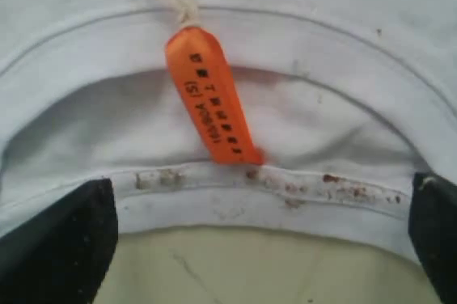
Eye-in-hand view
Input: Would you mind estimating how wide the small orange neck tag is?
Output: The small orange neck tag is approximately 1.6 centimetres in width.
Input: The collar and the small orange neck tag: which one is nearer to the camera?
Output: Out of the collar and the small orange neck tag, closest to the camera is the small orange neck tag.
